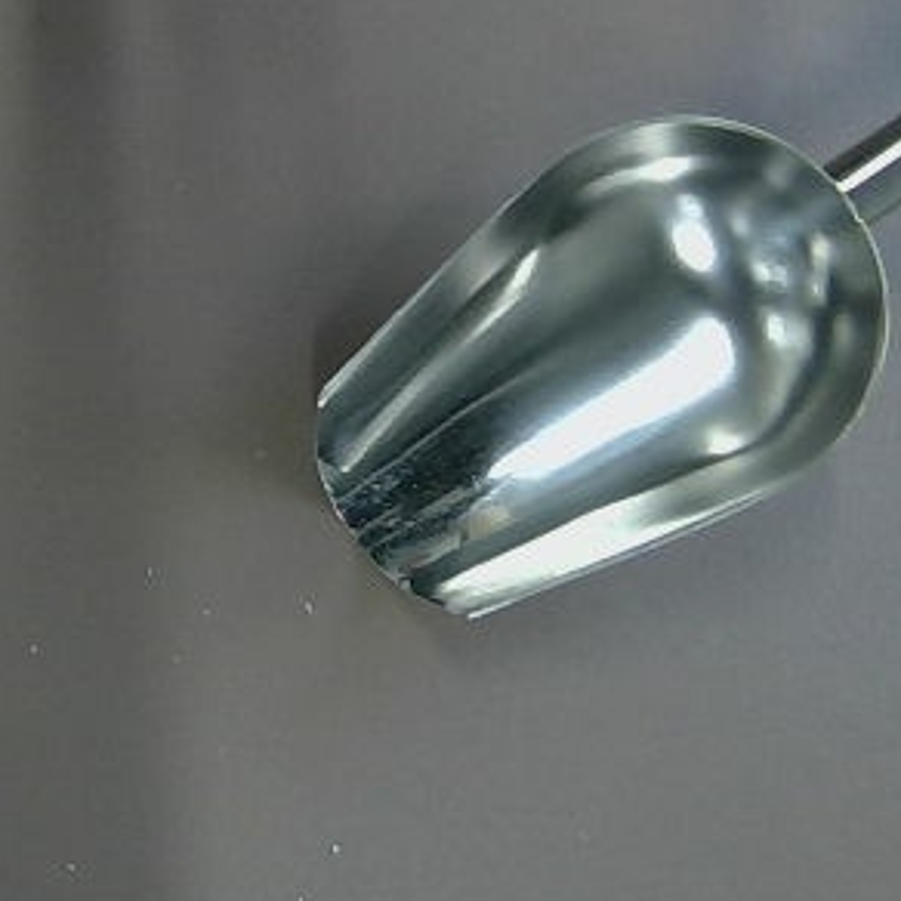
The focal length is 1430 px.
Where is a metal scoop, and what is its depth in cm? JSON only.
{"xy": [652, 340], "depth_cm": 36.5}
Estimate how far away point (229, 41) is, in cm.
40.2
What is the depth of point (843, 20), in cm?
39.7
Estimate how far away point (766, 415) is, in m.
0.357
